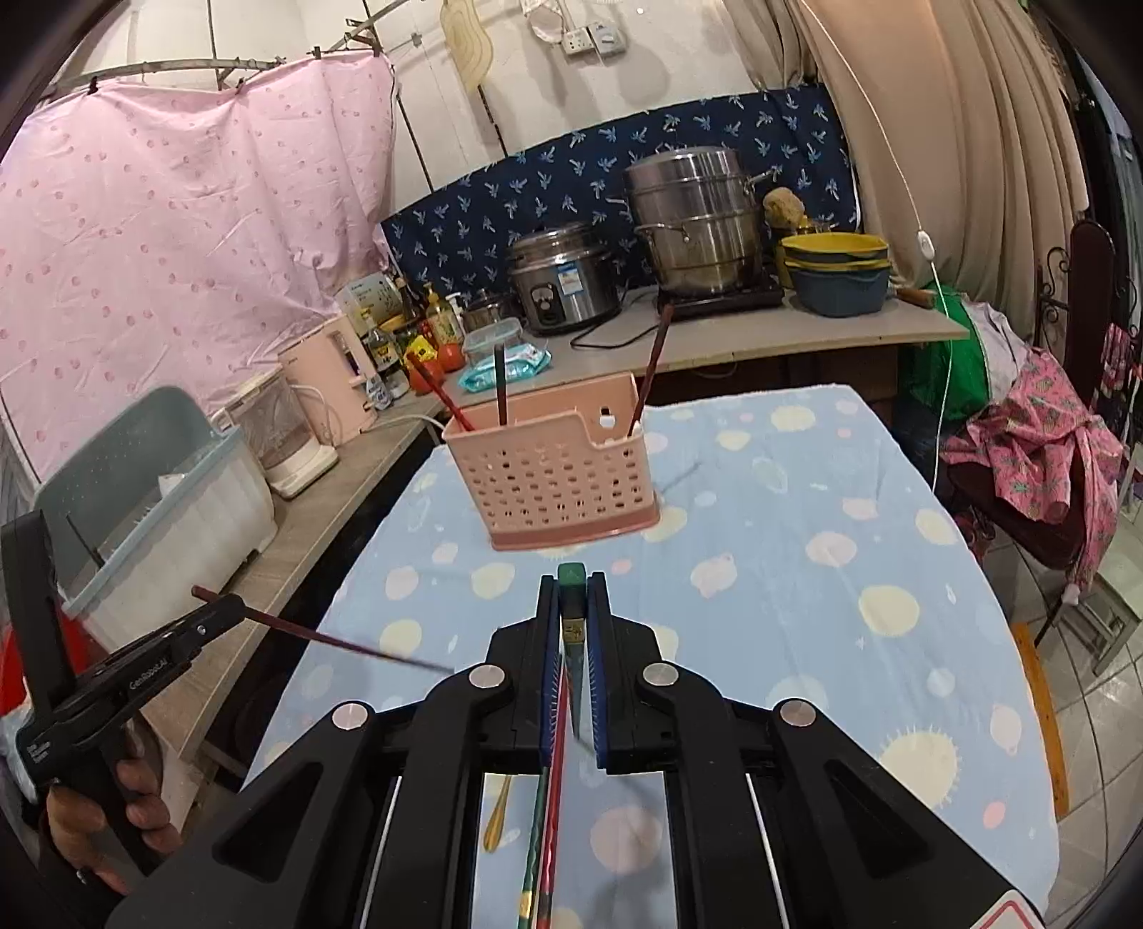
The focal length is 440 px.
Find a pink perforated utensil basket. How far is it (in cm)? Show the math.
Location: (561, 475)
Edges: (466, 484), (645, 449)
Size in the image = √((645 - 466)² + (484 - 449)²) = 182 px
True size ≈ 17.7 cm
Depth = focal length × true size / size in the image = 440 × 17.7 / 182 = 42.8 cm
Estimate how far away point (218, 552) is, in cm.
46.5
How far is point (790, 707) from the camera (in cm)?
6.3
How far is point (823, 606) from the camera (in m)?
0.301
